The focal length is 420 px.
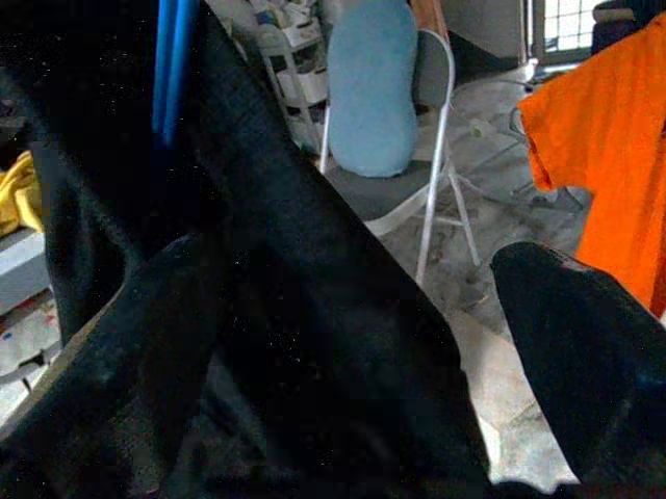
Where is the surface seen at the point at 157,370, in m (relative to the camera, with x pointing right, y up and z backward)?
(-0.027, -0.020, -0.064)

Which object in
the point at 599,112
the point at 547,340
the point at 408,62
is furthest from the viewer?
the point at 408,62

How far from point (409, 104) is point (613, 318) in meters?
1.02

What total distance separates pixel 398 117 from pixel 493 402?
0.69 meters

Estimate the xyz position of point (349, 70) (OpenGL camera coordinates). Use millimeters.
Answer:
(36, 423, -1023)

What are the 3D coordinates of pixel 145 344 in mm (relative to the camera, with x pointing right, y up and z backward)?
(-29, -15, -63)

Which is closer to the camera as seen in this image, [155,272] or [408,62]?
[155,272]

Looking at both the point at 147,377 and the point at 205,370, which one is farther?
the point at 205,370

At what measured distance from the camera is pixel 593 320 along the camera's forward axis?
0.222ft

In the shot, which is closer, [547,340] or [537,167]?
[547,340]

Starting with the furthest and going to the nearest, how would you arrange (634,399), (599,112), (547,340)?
(599,112) → (547,340) → (634,399)

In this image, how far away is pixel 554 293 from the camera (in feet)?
0.25

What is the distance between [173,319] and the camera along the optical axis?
71 mm

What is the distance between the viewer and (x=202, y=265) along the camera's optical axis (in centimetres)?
8.5

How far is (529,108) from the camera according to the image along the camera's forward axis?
0.55 m

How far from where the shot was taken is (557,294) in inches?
3.02

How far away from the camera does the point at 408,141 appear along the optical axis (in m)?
1.02

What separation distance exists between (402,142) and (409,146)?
2.3cm

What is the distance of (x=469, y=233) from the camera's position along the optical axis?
3.832 ft

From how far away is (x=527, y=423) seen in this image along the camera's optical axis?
88.6cm

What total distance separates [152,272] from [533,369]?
77mm

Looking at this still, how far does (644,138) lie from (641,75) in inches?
3.17
